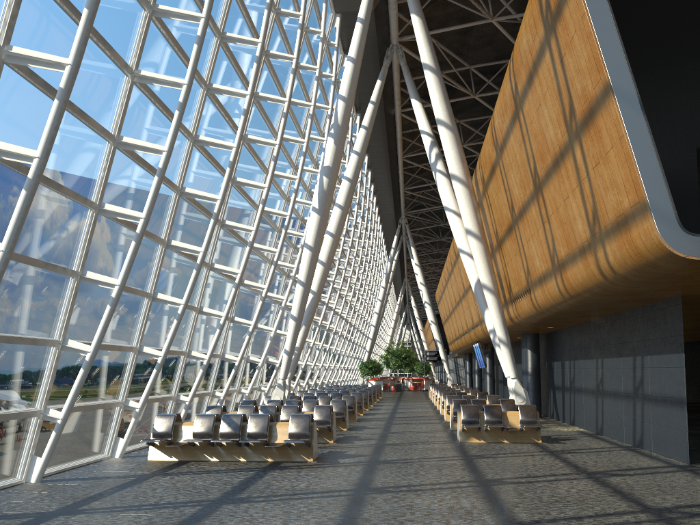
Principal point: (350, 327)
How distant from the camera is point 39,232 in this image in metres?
8.46

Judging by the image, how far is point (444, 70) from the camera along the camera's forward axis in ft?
101

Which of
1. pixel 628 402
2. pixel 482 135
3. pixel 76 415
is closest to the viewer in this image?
pixel 76 415

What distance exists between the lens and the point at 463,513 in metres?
7.15

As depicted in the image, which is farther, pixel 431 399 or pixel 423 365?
pixel 423 365

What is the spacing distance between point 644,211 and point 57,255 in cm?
823

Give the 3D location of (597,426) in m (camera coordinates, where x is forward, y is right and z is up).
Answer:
(16.01, 6.56, -2.61)

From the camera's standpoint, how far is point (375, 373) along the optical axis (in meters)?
50.1

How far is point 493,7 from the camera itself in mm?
26000

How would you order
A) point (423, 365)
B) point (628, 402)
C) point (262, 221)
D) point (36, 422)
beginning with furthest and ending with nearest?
1. point (423, 365)
2. point (262, 221)
3. point (628, 402)
4. point (36, 422)

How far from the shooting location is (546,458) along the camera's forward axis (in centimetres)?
1161

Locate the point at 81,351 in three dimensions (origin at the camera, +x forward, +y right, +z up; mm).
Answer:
(9461, -4223, -373)

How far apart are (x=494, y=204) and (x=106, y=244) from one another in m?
10.4

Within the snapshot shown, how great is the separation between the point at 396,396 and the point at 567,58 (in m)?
32.4

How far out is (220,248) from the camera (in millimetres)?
15575

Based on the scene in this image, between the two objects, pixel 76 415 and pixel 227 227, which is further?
pixel 227 227

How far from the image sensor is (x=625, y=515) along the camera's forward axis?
23.0ft

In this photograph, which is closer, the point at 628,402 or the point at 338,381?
the point at 628,402

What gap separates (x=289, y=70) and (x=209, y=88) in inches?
234

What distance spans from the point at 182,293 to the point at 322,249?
8.36 m

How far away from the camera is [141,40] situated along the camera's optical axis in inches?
383

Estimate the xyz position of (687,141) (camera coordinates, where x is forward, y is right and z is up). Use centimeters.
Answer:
(1330, 744, 411)

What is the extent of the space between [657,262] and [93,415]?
973 cm
